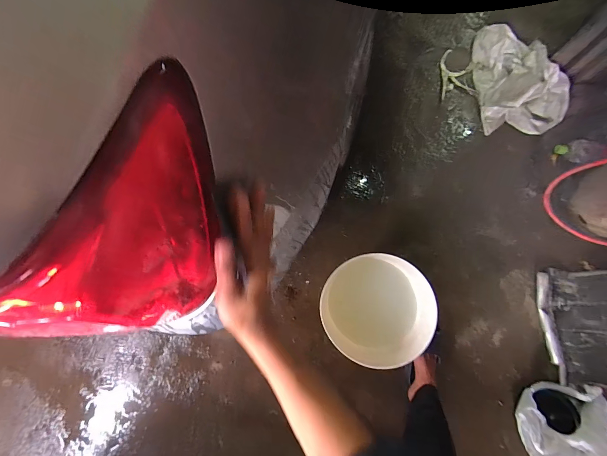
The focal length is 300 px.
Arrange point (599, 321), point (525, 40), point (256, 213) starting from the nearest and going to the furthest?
point (256, 213) → point (599, 321) → point (525, 40)

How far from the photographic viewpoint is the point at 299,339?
1.124 m

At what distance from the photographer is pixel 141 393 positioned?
113.6 centimetres

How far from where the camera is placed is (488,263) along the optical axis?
1058 millimetres

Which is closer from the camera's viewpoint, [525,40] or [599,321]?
[599,321]

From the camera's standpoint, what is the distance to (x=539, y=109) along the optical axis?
41.02 inches

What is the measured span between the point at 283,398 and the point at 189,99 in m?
0.336

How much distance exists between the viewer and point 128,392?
3.746 ft

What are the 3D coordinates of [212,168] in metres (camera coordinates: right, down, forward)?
(-0.084, -0.055, 0.270)

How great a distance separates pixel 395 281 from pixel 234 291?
80.1 centimetres

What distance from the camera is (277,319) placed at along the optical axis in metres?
1.149

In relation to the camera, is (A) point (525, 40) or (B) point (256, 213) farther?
(A) point (525, 40)

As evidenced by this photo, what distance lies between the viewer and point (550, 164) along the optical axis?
1010 millimetres

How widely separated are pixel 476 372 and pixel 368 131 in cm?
96.5

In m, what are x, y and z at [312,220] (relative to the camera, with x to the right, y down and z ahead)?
(0.018, -0.015, 0.627)

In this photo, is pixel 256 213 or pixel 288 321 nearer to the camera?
pixel 256 213

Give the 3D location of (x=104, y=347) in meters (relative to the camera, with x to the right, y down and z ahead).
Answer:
(-0.795, 0.477, 1.177)

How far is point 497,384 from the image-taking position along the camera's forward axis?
3.354 ft

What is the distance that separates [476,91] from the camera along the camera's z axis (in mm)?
1110

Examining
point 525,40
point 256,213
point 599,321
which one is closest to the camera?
point 256,213

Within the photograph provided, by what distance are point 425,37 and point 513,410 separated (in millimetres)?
1385

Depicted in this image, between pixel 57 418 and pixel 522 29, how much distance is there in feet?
7.474

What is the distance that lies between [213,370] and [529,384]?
1.121m
